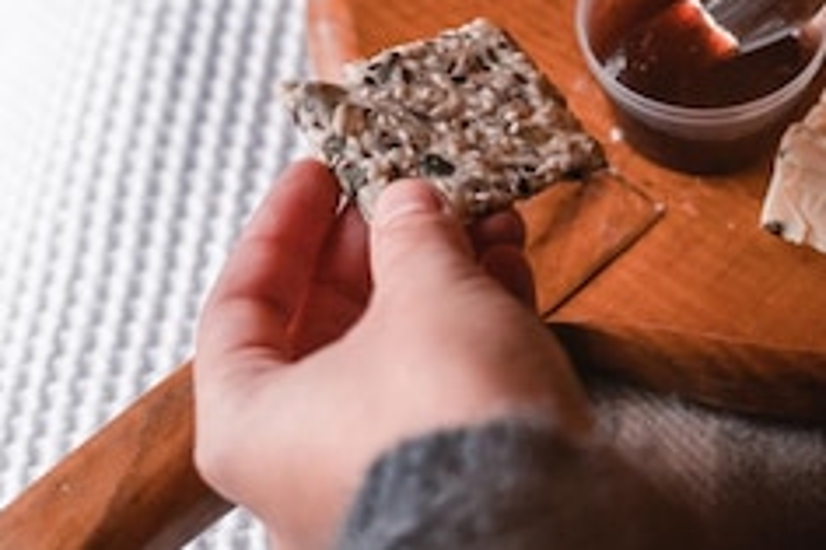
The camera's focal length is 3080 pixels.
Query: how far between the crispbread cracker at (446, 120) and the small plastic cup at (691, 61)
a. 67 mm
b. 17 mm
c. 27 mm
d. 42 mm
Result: a.
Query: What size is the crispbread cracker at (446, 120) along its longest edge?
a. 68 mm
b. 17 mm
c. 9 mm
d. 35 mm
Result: a.
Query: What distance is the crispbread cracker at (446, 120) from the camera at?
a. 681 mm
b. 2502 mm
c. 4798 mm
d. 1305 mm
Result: a.
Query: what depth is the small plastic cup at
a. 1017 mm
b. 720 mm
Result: b.
